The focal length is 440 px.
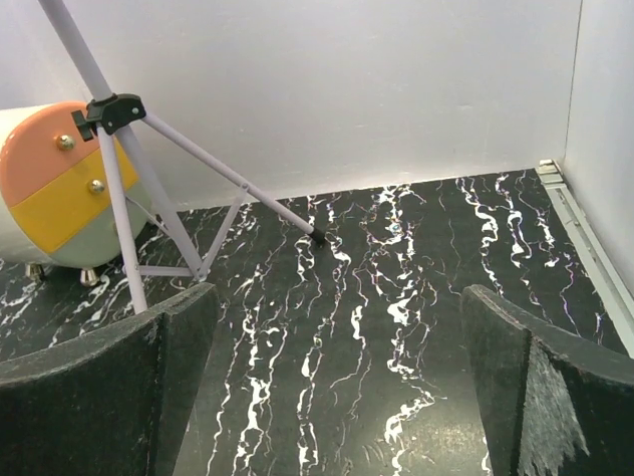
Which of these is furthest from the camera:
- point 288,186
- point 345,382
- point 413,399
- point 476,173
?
point 288,186

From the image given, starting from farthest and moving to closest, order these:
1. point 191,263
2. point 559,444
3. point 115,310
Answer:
point 115,310
point 191,263
point 559,444

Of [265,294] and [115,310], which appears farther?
[115,310]

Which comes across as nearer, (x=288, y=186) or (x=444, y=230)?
(x=444, y=230)

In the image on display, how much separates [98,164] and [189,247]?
0.222 m

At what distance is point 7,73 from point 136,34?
24.7 cm

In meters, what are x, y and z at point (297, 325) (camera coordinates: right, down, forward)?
(-0.023, 0.111, 0.554)

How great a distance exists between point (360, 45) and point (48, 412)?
662 millimetres

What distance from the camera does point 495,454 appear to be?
0.112m

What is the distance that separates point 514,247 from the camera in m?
0.567

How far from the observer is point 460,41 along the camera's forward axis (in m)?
0.618

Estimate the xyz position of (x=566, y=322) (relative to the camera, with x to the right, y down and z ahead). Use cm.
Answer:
(27.8, 9.5, 45.7)

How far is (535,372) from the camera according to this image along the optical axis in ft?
0.279

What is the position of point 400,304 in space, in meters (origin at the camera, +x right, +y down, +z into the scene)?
(0.106, 0.084, 0.540)

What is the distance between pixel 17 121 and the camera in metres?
0.608

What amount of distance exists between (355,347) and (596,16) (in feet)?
1.694

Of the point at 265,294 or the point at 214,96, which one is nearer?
the point at 265,294

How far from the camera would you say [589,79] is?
22.06 inches

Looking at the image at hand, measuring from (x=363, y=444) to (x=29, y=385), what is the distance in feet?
1.306

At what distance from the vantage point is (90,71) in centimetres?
45.5

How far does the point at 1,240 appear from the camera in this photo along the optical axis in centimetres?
63.9

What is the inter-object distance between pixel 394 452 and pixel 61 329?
51.1 cm

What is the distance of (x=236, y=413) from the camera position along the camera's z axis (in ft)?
1.565
